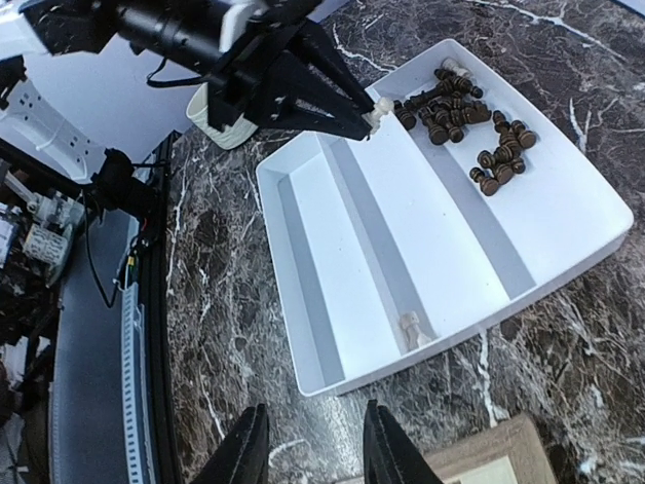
Which of point (450, 443) or point (540, 184) is the shorter distance from the camera?
point (450, 443)
Find the real distance, not the image one, between point (450, 443) and point (181, 470). Give it in cm. Just the number.
29.9
What depth does the camera see point (251, 91) at (cm)? Just the number.
18.9
